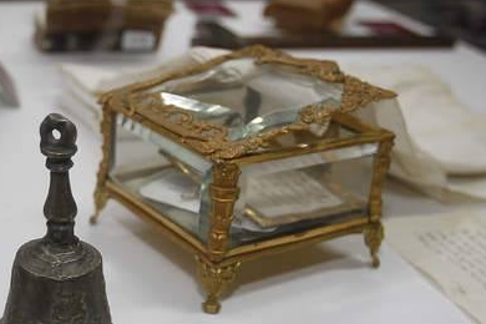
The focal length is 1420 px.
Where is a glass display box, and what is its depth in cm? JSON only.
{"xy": [246, 158], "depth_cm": 71.9}
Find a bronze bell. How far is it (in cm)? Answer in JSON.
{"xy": [56, 303], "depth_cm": 65.7}
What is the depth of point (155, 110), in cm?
77.1
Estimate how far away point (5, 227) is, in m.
0.842
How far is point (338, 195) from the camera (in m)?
0.805
